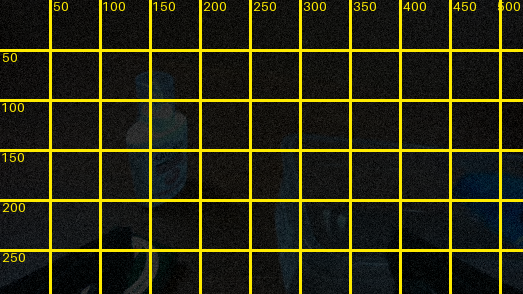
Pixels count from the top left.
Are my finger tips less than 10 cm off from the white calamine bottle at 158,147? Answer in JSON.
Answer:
{"result": false}
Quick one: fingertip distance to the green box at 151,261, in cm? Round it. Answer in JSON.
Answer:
{"result_cm": 16}
